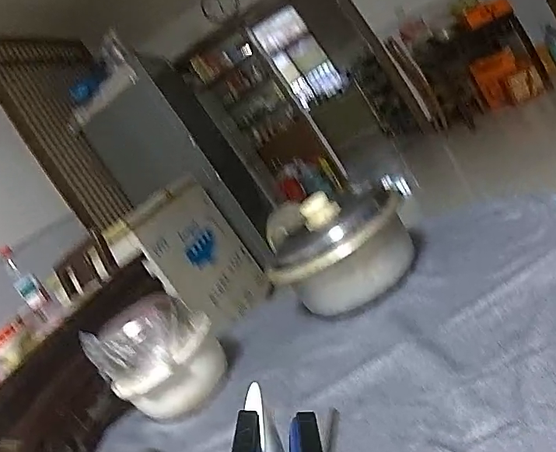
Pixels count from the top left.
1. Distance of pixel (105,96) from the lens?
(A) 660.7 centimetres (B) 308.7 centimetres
(B) 308.7 centimetres
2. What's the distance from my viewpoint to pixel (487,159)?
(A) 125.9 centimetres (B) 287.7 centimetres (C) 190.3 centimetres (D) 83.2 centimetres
(B) 287.7 centimetres
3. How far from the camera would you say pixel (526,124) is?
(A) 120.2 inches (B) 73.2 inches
(A) 120.2 inches
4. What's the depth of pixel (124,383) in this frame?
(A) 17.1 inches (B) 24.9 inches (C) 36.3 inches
(B) 24.9 inches
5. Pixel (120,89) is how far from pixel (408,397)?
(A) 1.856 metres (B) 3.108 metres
(B) 3.108 metres
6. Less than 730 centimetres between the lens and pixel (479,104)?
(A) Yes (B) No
(A) Yes
